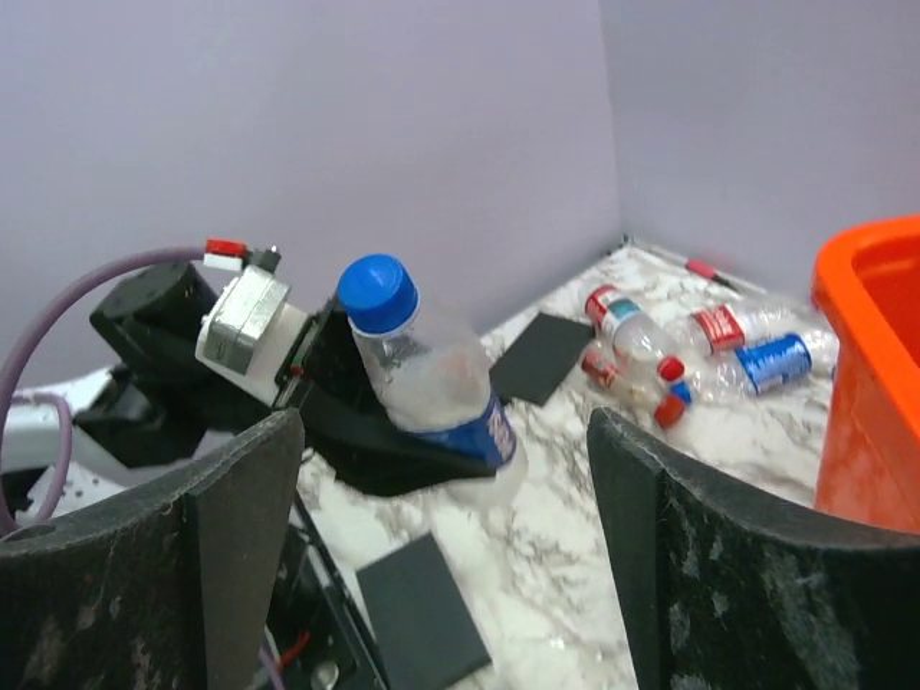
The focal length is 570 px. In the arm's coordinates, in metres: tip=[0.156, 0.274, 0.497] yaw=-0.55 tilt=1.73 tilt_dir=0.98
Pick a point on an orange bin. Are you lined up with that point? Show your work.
Orange bin: at (867, 272)
Where the gripper would land if lowered vertically: below the picture
Offset right in the picture ≈ 0.222 m
Offset up in the picture ≈ 0.177 m
Picture right, in the arm's axes = (cos(yaw), sin(yaw)) = (cos(-0.55), sin(-0.55)) = (0.853, -0.523)
Picture up, in the arm's axes = (-sin(yaw), cos(yaw)) = (0.523, 0.853)
Move = offset right × picture right + offset up × picture up = 0.222 × (0.853, -0.523) + 0.177 × (0.523, 0.853) = (0.282, 0.035) m
Target = tip + move = (0.156, 0.274) + (0.282, 0.035) = (0.438, 0.309) m
Length of the move = √(0.282² + 0.035²) = 0.284 m
Lined up (within 0.02 m)? 0.284 ≥ 0.02, so no
